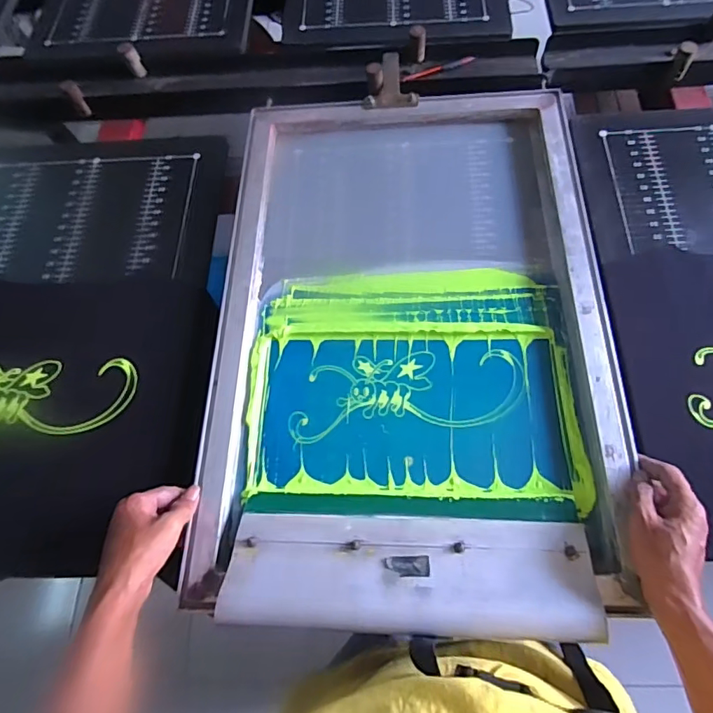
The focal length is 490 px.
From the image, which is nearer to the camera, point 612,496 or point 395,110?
point 612,496

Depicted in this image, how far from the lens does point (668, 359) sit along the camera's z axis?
55.8cm

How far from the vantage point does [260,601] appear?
19.13 inches

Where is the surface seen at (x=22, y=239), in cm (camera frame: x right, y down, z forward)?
(-47.9, -17.5, 71.9)

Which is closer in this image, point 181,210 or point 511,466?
point 511,466

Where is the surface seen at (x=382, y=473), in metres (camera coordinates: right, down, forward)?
(0.032, 0.125, 0.555)

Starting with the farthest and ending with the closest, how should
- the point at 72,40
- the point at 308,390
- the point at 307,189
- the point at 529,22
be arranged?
the point at 72,40
the point at 529,22
the point at 307,189
the point at 308,390

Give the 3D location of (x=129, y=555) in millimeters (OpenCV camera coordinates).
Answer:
(-198, 171, 469)

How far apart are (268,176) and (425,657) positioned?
0.597m

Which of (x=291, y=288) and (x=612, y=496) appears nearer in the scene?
(x=612, y=496)

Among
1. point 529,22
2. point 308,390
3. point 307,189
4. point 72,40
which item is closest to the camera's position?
point 308,390

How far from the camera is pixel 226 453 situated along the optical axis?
56.1 centimetres

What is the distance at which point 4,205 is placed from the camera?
2.395 ft

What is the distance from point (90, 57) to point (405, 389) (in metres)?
0.778

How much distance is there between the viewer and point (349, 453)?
56.7cm

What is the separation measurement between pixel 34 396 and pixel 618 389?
0.690 meters

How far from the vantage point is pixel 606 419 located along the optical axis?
513 millimetres

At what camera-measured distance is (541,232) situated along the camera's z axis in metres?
0.614

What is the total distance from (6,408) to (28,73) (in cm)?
57.4

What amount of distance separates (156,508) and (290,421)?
0.158 meters

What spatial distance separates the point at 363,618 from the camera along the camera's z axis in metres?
0.468

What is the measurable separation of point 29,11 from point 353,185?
2.462 feet

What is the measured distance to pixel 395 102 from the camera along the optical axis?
0.678 metres
